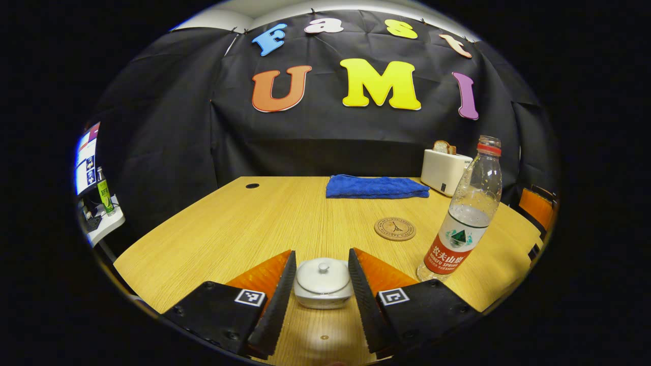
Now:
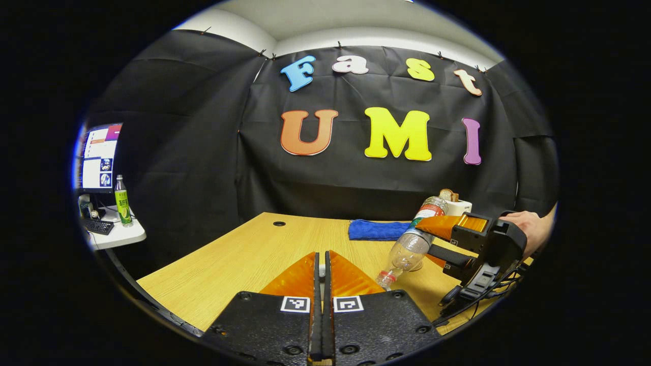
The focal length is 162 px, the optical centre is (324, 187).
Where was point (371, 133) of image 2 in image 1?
[349, 82]
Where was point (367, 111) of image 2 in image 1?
[343, 62]
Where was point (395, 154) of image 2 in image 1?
[378, 102]
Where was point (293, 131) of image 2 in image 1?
[264, 90]
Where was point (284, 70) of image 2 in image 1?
[255, 39]
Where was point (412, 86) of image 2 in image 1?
[393, 41]
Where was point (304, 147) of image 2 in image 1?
[277, 103]
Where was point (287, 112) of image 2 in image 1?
[258, 74]
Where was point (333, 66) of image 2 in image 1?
[306, 28]
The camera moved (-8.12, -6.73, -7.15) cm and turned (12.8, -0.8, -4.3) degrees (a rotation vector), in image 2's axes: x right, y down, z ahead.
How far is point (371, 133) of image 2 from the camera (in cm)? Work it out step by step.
Match in image 1: (349, 82)
Lens distortion: too large to triangulate
Depth ≈ 72.4 cm
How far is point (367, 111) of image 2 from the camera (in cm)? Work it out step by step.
Match in image 1: (343, 62)
Lens distortion: too large to triangulate
Depth ≈ 72.2 cm
